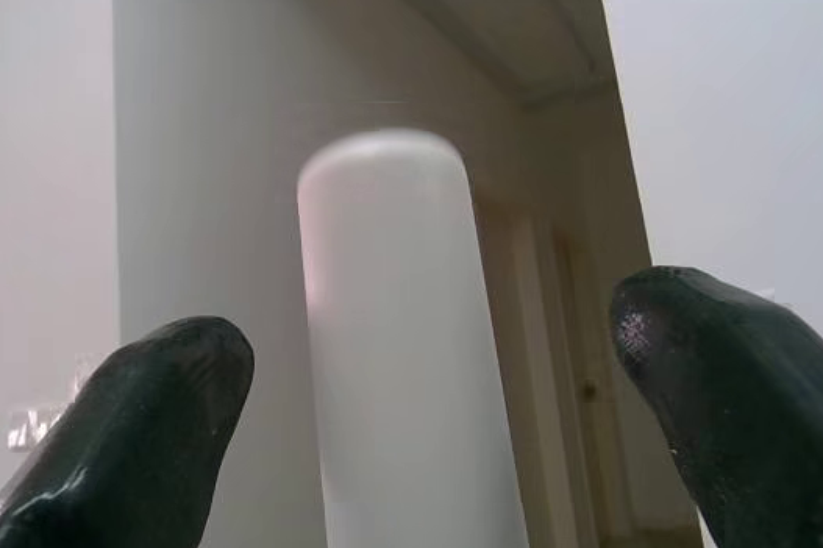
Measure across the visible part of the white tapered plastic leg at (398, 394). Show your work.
Real span ≈ 2.9 cm
Edge pixels: (315, 407), (501, 380)
Span in pixels = sqrt((501 - 315)^2 + (407 - 380)^2) = 188 px
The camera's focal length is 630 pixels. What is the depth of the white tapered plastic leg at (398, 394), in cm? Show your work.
Distance from the camera = focal length * real span / span in pixels = 630 * 2.9 / 188 = 9.7 cm
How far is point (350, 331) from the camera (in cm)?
9.8
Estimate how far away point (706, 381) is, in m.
0.078
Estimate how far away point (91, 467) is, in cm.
6.1
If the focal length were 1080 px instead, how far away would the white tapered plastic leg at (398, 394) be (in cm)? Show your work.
Distance from the camera = focal length * real span / span in pixels = 1080 * 2.9 / 188 = 16.7 cm
